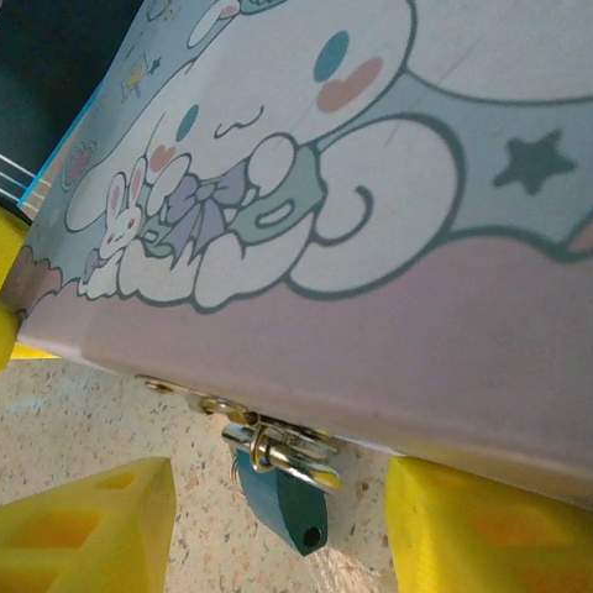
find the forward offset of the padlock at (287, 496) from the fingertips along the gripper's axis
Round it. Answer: 0.01 m
